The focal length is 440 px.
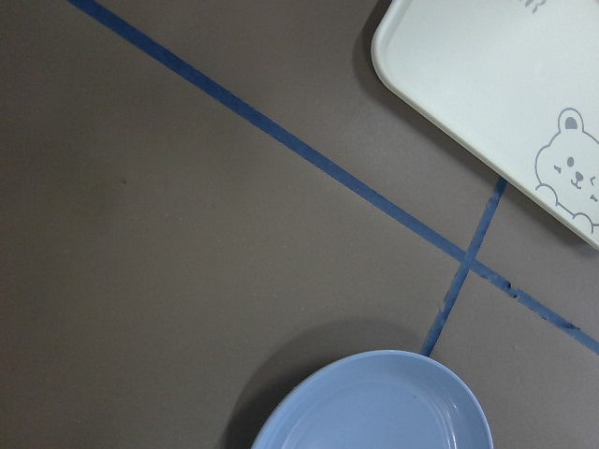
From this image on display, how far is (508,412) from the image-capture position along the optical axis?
0.37m

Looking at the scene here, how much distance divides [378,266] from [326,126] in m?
0.11

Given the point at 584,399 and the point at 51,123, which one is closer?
the point at 51,123

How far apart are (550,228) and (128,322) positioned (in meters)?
0.35

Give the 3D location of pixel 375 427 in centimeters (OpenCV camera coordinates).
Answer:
(5.7, 14.9, 32.5)

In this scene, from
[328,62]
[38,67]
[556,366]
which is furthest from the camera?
[556,366]

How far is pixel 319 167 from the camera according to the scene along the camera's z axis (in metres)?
0.32

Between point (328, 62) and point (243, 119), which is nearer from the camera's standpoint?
point (243, 119)

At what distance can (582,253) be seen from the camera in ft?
1.31

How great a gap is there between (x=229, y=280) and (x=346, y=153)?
125 mm

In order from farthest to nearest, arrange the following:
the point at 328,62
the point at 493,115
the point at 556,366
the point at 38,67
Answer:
the point at 556,366 > the point at 493,115 > the point at 328,62 > the point at 38,67

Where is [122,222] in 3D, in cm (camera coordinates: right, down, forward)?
(-11.1, -0.3, 27.2)

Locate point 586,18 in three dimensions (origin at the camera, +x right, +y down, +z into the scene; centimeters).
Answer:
(26.4, -19.3, 39.9)

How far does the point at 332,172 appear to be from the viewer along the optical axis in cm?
31.8

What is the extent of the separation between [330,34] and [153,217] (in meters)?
0.18

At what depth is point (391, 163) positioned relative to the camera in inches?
13.19

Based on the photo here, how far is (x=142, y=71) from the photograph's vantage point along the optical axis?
0.28 m

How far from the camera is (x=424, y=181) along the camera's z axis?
1.131ft

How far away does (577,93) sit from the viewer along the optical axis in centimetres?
39.5

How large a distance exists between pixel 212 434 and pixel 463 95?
1.038 feet

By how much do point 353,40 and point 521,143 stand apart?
17.2 cm

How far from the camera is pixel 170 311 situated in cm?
28.1

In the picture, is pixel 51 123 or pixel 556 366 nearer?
pixel 51 123
